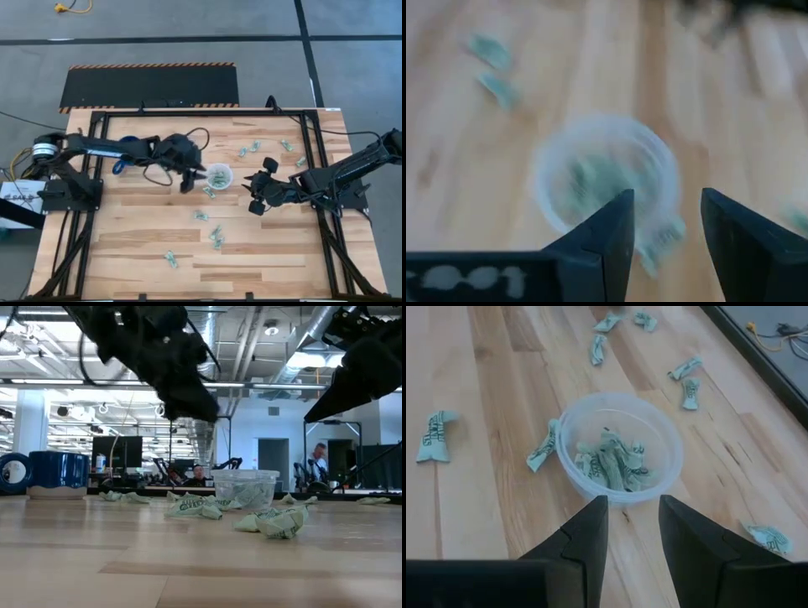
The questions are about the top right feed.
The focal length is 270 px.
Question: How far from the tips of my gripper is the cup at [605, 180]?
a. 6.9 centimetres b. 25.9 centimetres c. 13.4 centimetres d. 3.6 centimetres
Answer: c

